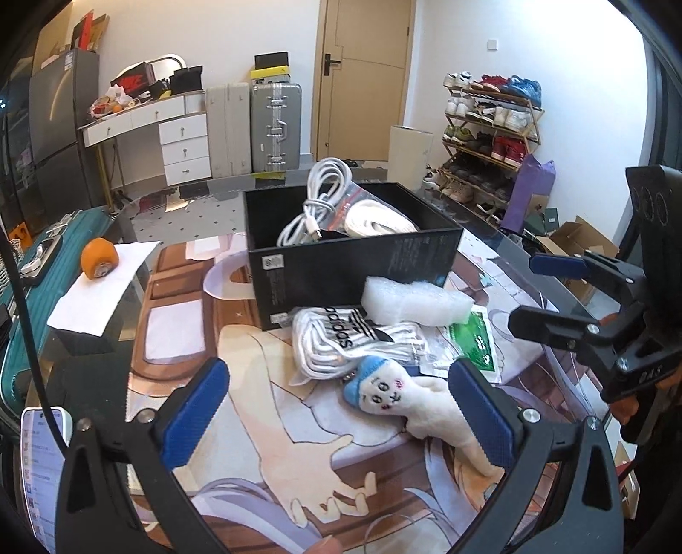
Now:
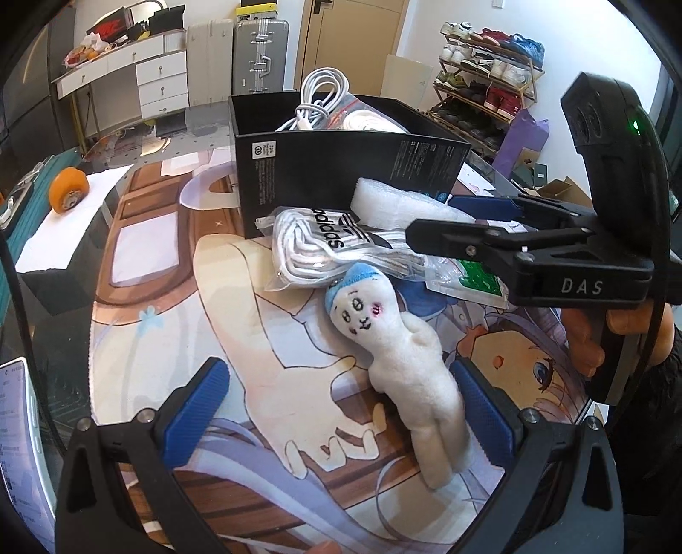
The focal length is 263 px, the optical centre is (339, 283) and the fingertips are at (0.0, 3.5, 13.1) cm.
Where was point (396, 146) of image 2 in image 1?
[392, 246]
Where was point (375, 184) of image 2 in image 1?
[381, 282]
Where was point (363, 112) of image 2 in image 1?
[366, 202]
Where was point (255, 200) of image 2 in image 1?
[268, 301]
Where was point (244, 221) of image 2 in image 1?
[261, 316]
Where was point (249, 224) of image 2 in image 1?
[265, 318]
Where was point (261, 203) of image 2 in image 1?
[274, 304]
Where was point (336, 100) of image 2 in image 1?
[341, 192]
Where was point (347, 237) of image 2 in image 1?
[355, 336]
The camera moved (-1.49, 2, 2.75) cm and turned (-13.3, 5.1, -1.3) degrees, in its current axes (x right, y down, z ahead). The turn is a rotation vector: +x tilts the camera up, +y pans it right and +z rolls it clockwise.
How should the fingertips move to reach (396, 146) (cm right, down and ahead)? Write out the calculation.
In image 1: (392, 246)
Lens distortion: too large to triangulate
Estimated depth ≈ 15.1 cm
Right of the camera ≈ 3.7 cm
Down from the camera ≈ -8.9 cm
Offset = (right, down, depth) − fingertips = (3.7, -8.9, 15.1) − (0.0, 3.5, 13.1) = (3.7, -12.4, 2.0) cm
Between the fingers? no
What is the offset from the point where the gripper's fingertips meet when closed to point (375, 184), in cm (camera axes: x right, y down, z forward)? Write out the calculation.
In image 1: (381, 282)
Lens distortion: too large to triangulate
Estimated depth ≈ 16.1 cm
Right of the camera ≈ 2.4 cm
Down from the camera ≈ -6.5 cm
Offset = (right, down, depth) − fingertips = (2.4, -6.5, 16.1) − (0.0, 3.5, 13.1) = (2.4, -10.0, 3.0) cm
Between the fingers? no
